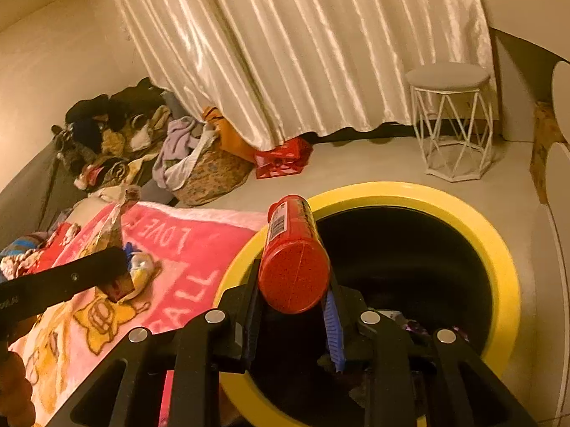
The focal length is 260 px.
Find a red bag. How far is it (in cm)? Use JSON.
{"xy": [288, 157], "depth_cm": 149.1}
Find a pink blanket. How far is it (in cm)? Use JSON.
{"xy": [193, 244], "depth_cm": 37.7}
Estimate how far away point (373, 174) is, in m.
1.196
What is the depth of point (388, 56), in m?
0.985
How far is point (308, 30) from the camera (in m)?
1.048
